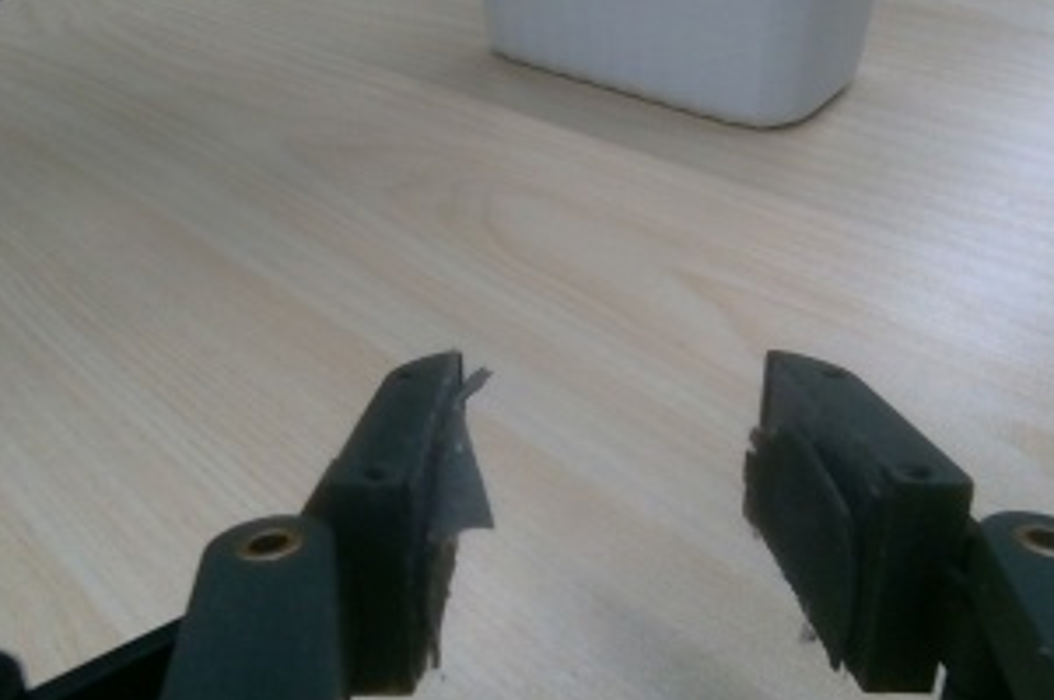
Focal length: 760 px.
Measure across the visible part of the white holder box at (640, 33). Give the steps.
Real span ~ 13.8 cm
Opposite edges: (491, 33), (863, 33)
Apparent span = 863 - 491 = 372 px
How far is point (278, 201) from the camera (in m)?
0.245
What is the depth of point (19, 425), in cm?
18.0
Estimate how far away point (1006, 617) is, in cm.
6.1
